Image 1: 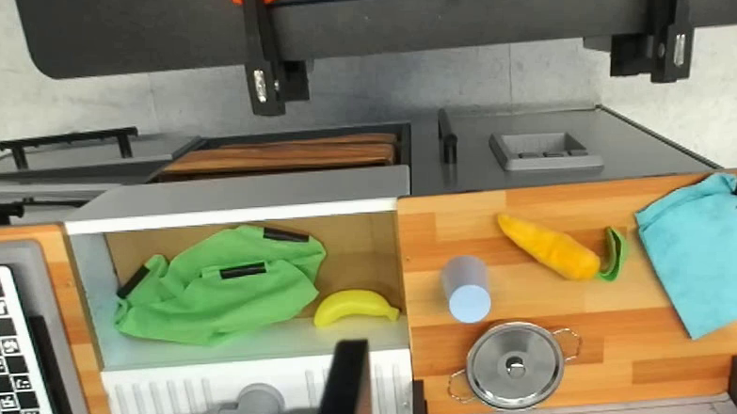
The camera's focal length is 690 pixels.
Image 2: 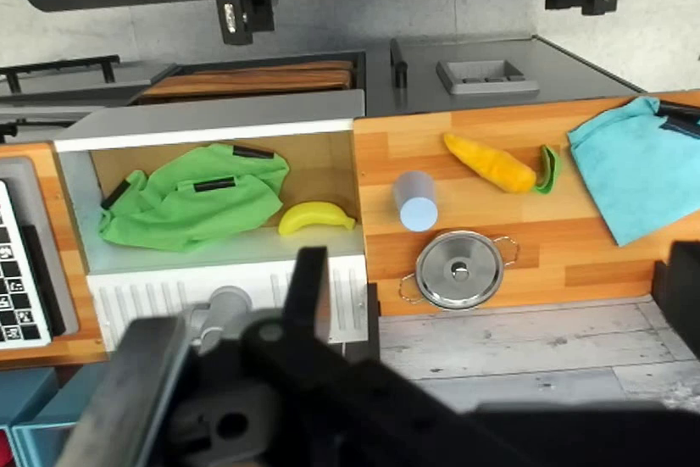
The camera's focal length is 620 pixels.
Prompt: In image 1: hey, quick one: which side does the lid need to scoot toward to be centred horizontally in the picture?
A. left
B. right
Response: A. left

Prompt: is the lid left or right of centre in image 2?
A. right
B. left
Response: A. right

